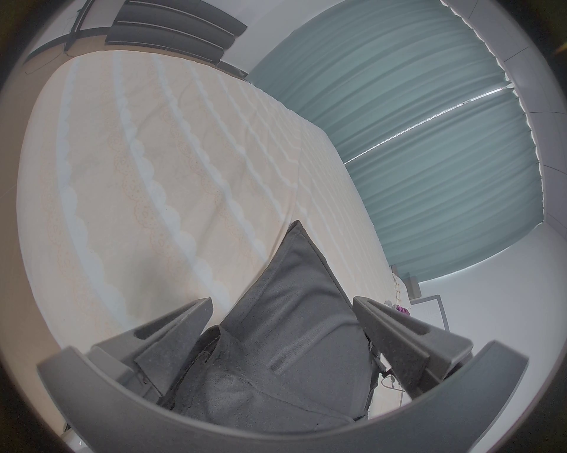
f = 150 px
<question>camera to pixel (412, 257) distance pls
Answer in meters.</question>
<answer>1.467m.</answer>
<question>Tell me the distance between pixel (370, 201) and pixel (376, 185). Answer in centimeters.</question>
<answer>17.9cm.</answer>
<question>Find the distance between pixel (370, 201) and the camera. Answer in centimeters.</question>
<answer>146.0cm.</answer>
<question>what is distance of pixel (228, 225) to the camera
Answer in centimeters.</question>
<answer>17.1cm.</answer>
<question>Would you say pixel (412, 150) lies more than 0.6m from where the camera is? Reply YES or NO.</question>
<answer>YES.</answer>
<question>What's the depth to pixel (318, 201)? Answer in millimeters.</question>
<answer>395mm.</answer>
